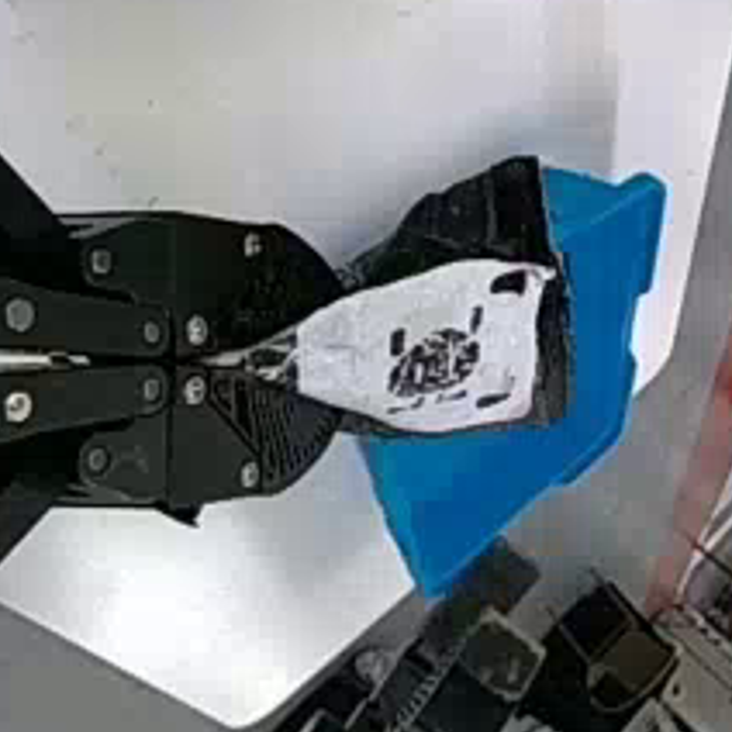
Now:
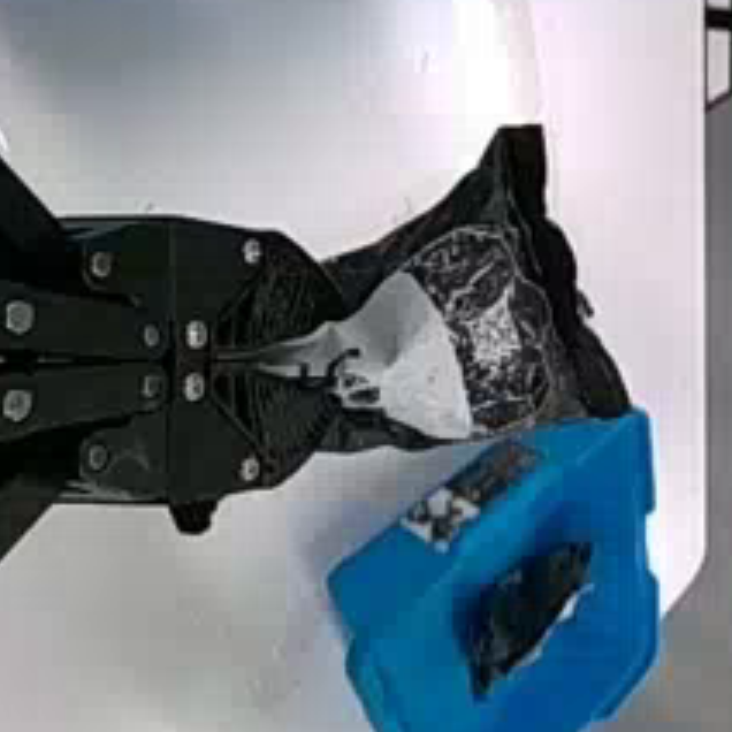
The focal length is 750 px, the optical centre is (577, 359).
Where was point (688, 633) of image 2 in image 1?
hidden
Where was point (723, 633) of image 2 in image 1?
[650, 443]
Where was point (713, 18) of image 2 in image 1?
out of view
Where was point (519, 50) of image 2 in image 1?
out of view
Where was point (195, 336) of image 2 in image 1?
on the gripper
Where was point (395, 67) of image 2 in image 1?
out of view
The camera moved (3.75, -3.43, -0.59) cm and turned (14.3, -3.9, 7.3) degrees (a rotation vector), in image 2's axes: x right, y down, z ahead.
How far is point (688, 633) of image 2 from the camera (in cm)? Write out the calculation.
Same point in image 1: hidden, so can't triangulate
Depth: about 334.9 cm
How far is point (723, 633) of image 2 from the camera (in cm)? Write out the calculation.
Same point in image 1: (650, 443)
Lens distortion: small
Without the rotation = (650, 443) rotated by (-14.3, 3.9, -7.3) degrees = (732, 629)
Shift in x = 732 - 723 = 9 px, too small to triangulate
Depth: about 369.8 cm
